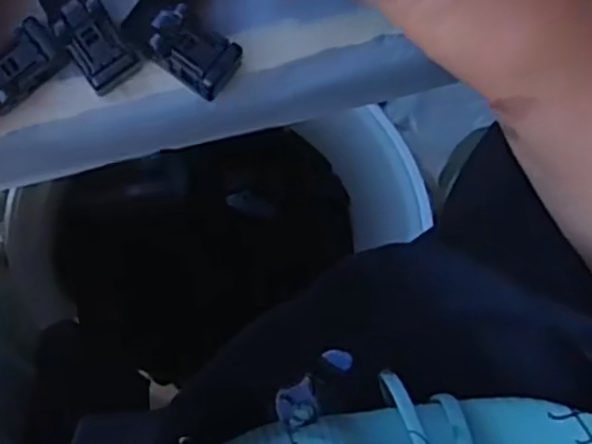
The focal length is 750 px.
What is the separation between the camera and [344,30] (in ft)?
1.067

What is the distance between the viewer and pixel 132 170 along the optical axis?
0.653 metres

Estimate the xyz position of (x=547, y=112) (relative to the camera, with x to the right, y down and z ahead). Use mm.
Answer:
(84, -38, 288)

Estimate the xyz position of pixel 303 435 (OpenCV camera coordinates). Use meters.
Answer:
(0.001, 0.088, 0.320)

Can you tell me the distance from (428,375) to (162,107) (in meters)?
0.161

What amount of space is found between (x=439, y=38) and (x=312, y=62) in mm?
64

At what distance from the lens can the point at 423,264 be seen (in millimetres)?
316

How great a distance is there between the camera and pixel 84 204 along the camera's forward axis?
0.641m

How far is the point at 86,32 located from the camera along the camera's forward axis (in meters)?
0.295

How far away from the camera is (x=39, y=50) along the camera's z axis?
292mm

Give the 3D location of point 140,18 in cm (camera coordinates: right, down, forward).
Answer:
(-6.6, -8.6, 30.9)

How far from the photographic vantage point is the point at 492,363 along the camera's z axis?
319mm

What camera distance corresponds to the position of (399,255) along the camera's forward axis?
0.321 meters

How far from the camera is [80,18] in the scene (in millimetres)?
294
